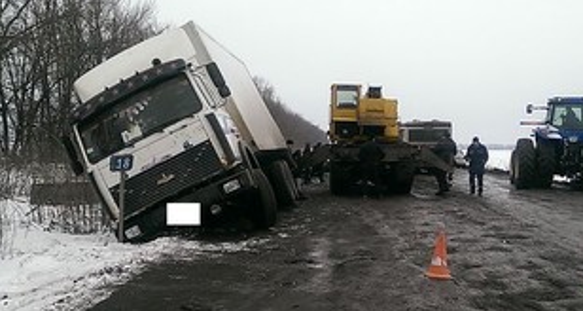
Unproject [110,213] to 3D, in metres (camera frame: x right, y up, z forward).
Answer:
(-3.01, -0.97, 10.35)

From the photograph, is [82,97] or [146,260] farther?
[82,97]

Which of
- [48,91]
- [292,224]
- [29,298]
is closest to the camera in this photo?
[29,298]

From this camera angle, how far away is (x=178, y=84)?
34.7 feet

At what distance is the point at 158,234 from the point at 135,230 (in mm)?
700

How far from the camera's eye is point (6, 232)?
10454mm

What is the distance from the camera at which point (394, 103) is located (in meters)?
20.9

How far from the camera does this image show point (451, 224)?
12087 mm

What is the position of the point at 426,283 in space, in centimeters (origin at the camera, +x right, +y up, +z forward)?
(153, -145, 696)

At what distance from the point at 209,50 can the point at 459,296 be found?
754 cm

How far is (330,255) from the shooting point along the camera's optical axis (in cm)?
892

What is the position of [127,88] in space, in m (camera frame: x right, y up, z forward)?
(-2.71, 1.10, 10.45)

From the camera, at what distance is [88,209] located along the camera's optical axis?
40.6 feet

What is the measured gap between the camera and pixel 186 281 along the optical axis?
7.28 meters

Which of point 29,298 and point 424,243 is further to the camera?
point 424,243

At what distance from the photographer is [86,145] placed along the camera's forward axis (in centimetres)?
1062

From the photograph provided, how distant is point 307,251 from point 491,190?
12919mm

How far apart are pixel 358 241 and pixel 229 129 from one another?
291 centimetres

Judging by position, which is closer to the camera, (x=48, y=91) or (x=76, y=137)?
(x=76, y=137)

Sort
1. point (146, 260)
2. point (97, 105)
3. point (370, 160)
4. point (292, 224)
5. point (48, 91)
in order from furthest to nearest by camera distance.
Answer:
point (48, 91), point (370, 160), point (292, 224), point (97, 105), point (146, 260)

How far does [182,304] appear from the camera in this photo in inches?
244

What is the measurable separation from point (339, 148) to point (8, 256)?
11.0 m

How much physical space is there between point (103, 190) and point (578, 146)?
49.2 ft
